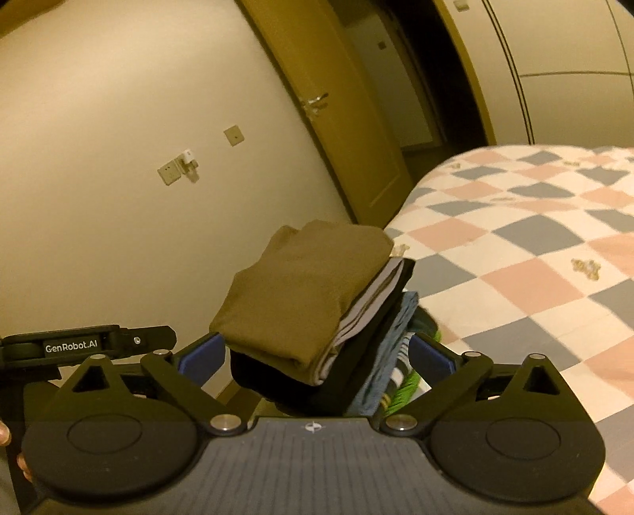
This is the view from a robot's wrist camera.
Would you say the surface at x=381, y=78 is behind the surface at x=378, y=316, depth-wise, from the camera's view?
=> yes
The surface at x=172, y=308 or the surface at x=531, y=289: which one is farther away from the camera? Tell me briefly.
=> Looks like the surface at x=172, y=308.
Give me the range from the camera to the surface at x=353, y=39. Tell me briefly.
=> Looks like 2.59 meters.
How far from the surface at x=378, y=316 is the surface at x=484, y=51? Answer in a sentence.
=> That's roughly 1.97 meters.
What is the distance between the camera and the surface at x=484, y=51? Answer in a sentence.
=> The depth is 1.27 meters.
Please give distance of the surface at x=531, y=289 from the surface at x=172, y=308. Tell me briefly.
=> Estimated: 1.31 meters.
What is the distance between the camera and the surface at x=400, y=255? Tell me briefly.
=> 0.74 meters or so.
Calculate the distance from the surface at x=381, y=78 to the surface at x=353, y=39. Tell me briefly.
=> Close to 0.58 meters.
